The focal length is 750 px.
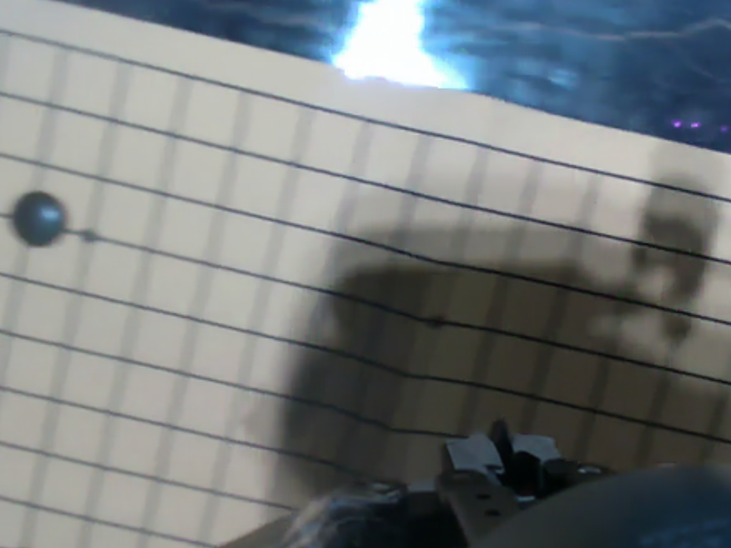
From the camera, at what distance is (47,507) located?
30.9cm

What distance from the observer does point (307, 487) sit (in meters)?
0.30

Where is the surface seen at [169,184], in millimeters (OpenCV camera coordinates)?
(-76, -35, 292)

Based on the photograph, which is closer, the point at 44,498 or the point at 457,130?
the point at 457,130

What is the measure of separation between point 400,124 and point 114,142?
110 millimetres

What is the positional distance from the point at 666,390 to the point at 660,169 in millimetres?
86

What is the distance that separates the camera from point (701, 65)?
0.926ft

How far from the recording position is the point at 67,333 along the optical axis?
300mm

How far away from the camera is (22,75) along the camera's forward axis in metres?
0.29

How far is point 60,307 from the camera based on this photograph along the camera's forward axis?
0.981 ft

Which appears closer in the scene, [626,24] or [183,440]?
[626,24]

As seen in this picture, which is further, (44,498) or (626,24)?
(44,498)

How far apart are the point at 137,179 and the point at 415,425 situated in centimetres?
14.5

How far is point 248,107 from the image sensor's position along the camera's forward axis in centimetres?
28.8

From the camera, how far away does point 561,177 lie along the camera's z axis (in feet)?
0.94

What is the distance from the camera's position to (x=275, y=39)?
0.28 metres

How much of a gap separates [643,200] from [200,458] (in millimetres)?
202

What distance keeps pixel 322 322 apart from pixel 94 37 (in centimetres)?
13.8

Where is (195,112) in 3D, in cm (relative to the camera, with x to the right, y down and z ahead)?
(-6.5, -6.2, 28.9)

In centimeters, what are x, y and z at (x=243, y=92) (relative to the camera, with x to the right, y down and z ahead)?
(-4.6, -6.9, 28.8)

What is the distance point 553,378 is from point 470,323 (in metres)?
0.04
